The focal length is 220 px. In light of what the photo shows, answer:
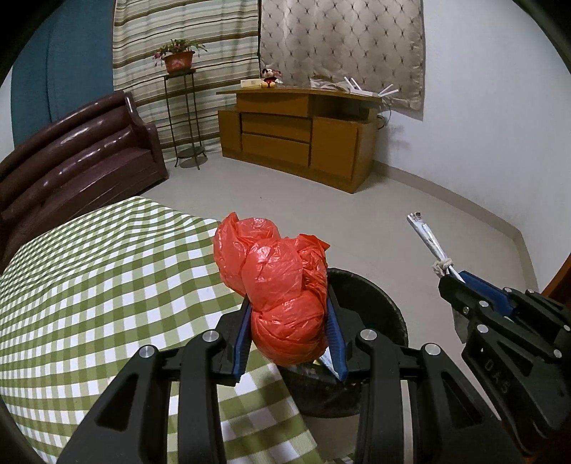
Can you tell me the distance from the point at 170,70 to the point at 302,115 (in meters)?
1.22

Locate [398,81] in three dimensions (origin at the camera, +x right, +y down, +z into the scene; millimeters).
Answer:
(807, -1168, 1152)

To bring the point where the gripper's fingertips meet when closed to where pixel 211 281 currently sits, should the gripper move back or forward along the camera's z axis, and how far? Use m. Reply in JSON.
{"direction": "forward", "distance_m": 0.056}

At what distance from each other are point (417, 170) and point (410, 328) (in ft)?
4.35

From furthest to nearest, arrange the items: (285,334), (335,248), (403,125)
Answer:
(403,125)
(335,248)
(285,334)

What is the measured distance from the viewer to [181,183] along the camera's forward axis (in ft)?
5.27

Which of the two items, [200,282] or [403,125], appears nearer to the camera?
[200,282]

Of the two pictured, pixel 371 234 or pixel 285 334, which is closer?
pixel 285 334

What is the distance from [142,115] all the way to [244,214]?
1.68 meters

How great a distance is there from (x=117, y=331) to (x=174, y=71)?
2010 mm

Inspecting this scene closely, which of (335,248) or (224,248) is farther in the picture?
(335,248)

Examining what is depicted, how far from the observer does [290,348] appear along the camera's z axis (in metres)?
0.09

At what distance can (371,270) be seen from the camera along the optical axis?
0.96m

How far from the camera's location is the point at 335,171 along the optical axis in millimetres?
1417

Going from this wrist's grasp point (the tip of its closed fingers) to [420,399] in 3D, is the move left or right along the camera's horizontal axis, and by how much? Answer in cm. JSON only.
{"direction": "right", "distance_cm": 4.4}

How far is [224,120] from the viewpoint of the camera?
1708mm

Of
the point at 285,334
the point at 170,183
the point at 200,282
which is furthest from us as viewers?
the point at 170,183

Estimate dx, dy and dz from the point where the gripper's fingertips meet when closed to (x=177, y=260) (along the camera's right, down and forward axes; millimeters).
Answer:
(-114, -13, 73)

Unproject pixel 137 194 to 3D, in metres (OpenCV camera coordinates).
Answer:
(-1.287, -0.382, 1.512)

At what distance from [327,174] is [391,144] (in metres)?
0.65

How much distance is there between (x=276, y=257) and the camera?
10.1 cm

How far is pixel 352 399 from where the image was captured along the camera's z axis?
22.3 cm

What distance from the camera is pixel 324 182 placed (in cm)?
152.2

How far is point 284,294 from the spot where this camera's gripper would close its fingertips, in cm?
3.9

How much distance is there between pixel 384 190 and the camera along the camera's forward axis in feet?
4.99

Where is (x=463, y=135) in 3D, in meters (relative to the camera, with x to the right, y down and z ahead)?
(1.293, -0.776, 1.096)

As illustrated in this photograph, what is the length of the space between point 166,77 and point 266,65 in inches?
38.87
